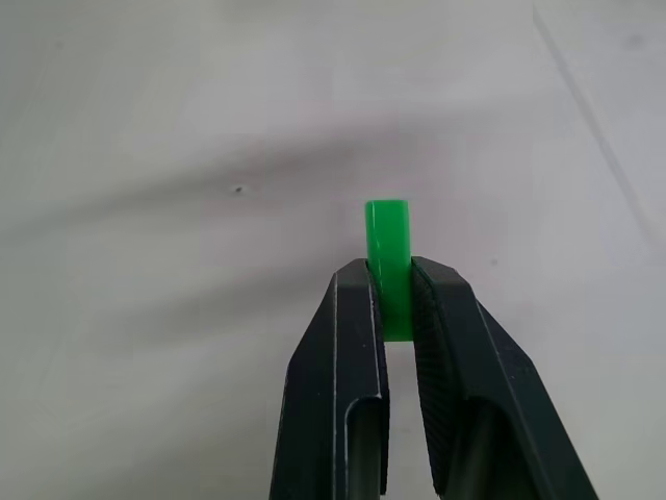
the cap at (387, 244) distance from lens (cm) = 9.1
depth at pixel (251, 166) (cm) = 17.0
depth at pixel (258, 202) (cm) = 16.5
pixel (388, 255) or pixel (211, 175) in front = pixel (388, 255)
